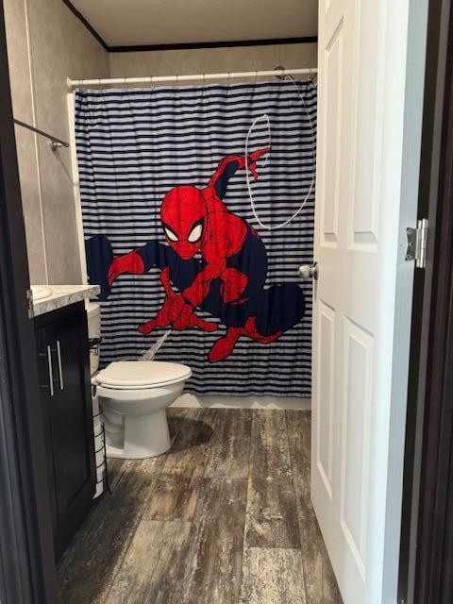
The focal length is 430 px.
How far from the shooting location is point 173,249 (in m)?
2.54

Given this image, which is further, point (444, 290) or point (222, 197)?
point (222, 197)

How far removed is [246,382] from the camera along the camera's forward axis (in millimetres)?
2637

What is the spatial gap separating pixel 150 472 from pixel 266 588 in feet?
2.73

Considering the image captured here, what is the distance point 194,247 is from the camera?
2518 mm

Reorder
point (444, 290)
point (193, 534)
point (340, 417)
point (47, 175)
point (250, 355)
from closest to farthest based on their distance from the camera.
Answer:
1. point (444, 290)
2. point (340, 417)
3. point (193, 534)
4. point (47, 175)
5. point (250, 355)

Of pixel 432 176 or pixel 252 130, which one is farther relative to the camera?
pixel 252 130

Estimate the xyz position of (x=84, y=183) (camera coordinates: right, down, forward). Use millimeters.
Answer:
(-829, -692, 2492)

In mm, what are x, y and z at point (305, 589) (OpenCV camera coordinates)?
(242, 882, 1310)

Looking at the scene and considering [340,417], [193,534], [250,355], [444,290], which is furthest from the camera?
[250,355]

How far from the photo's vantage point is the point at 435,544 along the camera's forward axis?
0.73 meters

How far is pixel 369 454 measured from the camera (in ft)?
3.25

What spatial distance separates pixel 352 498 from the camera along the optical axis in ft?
3.69

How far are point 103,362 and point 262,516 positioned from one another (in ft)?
4.65

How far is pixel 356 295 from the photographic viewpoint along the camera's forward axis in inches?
42.0

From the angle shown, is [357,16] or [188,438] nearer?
[357,16]

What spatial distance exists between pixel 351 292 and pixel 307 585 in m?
0.93

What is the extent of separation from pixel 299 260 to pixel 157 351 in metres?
1.03

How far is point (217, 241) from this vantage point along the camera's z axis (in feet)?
8.18

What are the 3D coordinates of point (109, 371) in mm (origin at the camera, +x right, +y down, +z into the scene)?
(-584, 347, 2137)

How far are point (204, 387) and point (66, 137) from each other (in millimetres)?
1667

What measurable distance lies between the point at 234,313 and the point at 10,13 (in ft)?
5.89

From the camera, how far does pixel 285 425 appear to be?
2.45 metres
